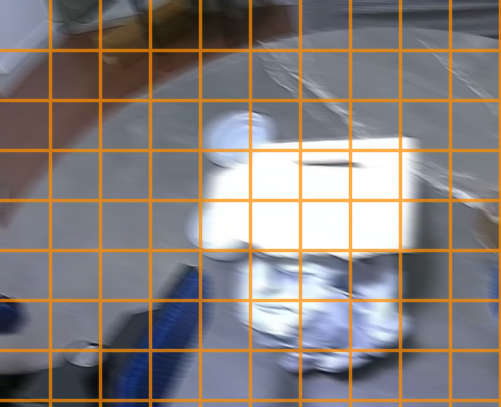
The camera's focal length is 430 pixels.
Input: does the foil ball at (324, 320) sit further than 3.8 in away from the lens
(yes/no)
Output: yes
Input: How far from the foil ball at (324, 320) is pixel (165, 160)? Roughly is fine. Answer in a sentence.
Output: Measured point to point, pixel (165, 160) and the foil ball at (324, 320) are 7 in apart.
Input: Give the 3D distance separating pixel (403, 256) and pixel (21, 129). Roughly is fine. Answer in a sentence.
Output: The segment joining pixel (403, 256) and pixel (21, 129) has a length of 68 in.
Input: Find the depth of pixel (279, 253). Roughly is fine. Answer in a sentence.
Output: The camera depth at pixel (279, 253) is 6 in.
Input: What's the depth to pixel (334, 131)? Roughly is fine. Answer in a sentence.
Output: From the lens, pixel (334, 131) is about 10 in away.
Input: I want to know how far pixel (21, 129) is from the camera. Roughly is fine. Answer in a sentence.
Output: The range from the camera to pixel (21, 129) is 61 in.
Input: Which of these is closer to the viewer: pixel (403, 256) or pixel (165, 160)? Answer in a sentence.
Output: Of pixel (403, 256) and pixel (165, 160), the lower depth value goes to pixel (403, 256).
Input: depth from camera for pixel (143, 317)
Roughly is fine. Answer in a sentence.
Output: Pixel (143, 317) is at a depth of 4 in.
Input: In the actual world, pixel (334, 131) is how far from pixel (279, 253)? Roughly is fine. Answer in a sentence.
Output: The Euclidean distance from pixel (334, 131) to pixel (279, 253) measures 5 in.
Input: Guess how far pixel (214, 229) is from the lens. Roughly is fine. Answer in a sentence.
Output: The picture puts pixel (214, 229) at a depth of 6 in.
